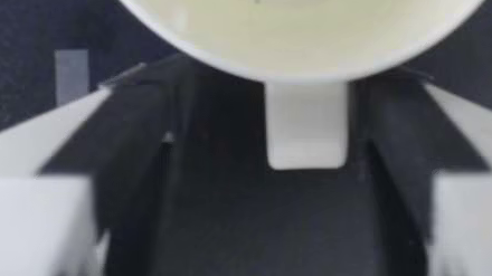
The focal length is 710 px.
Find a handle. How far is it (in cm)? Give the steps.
Location: (306, 116)
Edge pixels: (267, 127), (347, 125)
Size in pixels = √((347 - 267)² + (127 - 125)²) = 80 px
Physical size ≈ 1.5 cm
Depth = focal length × physical size / size in pixels = 710 × 1.5 / 80 = 13.3 cm
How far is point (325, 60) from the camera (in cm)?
12.3
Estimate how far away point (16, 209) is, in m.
0.066
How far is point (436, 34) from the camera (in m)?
0.116
